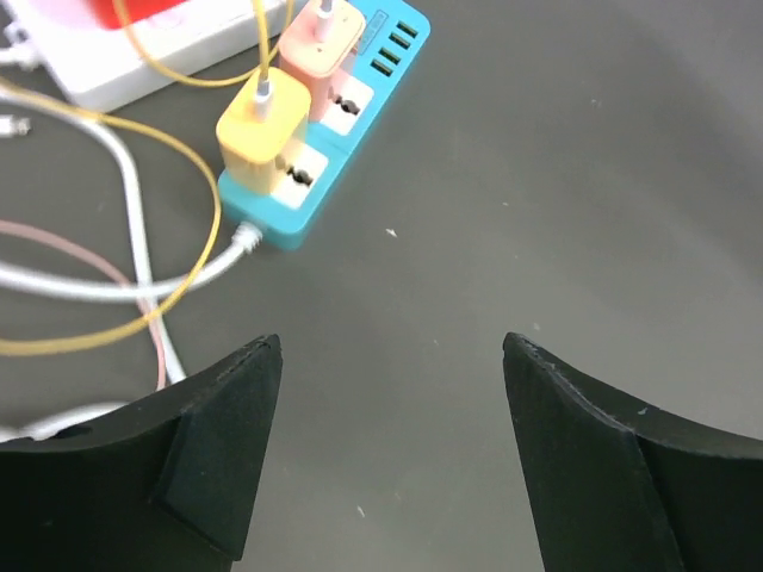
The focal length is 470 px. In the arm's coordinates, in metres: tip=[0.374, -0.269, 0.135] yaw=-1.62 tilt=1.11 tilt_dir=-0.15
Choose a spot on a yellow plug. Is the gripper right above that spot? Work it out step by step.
Yellow plug: at (260, 148)
Spot straight below the gripper: (351, 367)
Error right in the picture ≈ -0.048 m
Error up in the picture ≈ 0.086 m
Picture right, in the arm's axes = (cos(yaw), sin(yaw)) = (cos(-1.62), sin(-1.62)) = (-0.049, -0.999)
Picture up, in the arm's axes = (-sin(yaw), cos(yaw)) = (0.999, -0.049)
Move = error right × picture right + error up × picture up = -0.048 × (-0.049, -0.999) + 0.086 × (0.999, -0.049) = (0.088, 0.044) m
Target = tip + move = (0.374, -0.269) + (0.088, 0.044) = (0.462, -0.225) m
Length of the move = √(0.088² + 0.044²) = 0.098 m
Lined up (within 0.02 m)? 0.098 ≥ 0.02, so no
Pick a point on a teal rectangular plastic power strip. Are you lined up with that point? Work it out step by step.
Teal rectangular plastic power strip: at (396, 35)
Spot straight below the gripper: (351, 367)
Error right in the picture ≈ 0.018 m
Error up in the picture ≈ 0.188 m
Picture right, in the arm's axes = (cos(yaw), sin(yaw)) = (cos(-1.62), sin(-1.62)) = (-0.049, -0.999)
Picture up, in the arm's axes = (-sin(yaw), cos(yaw)) = (0.999, -0.049)
Move = error right × picture right + error up × picture up = 0.018 × (-0.049, -0.999) + 0.188 × (0.999, -0.049) = (0.187, -0.027) m
Target = tip + move = (0.374, -0.269) + (0.187, -0.027) = (0.561, -0.296) m
Length of the move = √(0.187² + (-0.027)²) = 0.189 m
Lined up (within 0.02 m)? 0.189 ≥ 0.02, so no
